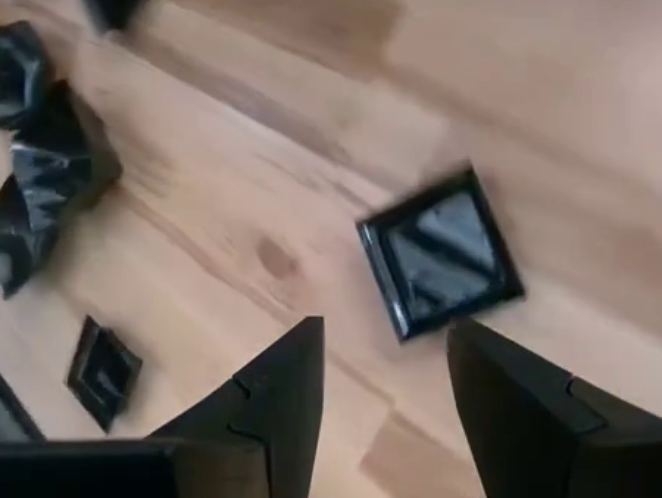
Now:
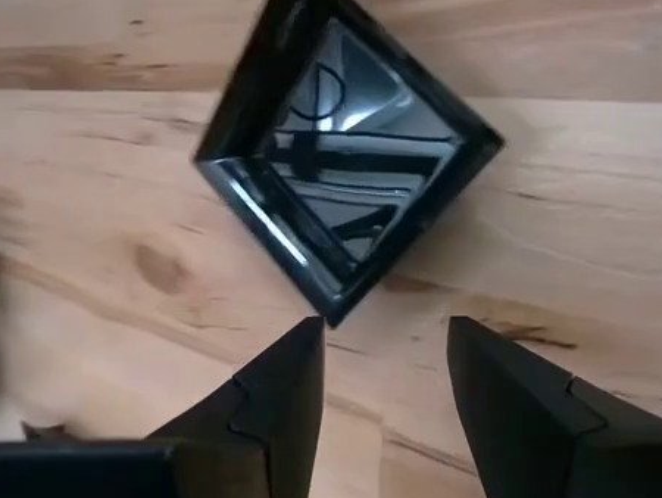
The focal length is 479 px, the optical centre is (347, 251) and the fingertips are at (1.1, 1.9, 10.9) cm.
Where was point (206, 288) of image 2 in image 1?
[308, 286]
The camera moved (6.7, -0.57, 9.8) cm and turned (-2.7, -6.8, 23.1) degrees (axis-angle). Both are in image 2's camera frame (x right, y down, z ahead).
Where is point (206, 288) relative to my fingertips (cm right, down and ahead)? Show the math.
In image 1: (308, 286)
Lens distortion: small
Corrected for the turn = (308, 286) rotated by (2.7, 6.8, -23.1) degrees = (376, 265)
Disparity in x = 376 - 206 = 170 px
Pixels from centre = 376 - 347 = 29 px
Depth = (focal length · move right - pixels from centre · move ahead) / disparity = (479 · 6.7 - 29 · 9.8) / 170 = (3209.3 - 284.2) / 170 = 2925.1 / 170 = 17.2 cm
Right of the camera = (x - centre x) · depth / focal length = (206 - 347) · 17.2 / 479 = -5.1 cm
Down from the camera = (y - centre y) · depth / focal length = (288 - 251) · 17.2 / 479 = 1.3 cm
From the fingertips = (right, down, depth) - fingertips = (-5.1, 1.3, 17.2) - (1.1, 1.9, 10.9) = (-6.2, -0.6, 6.3) cm
Is that point where the fingertips would close? no
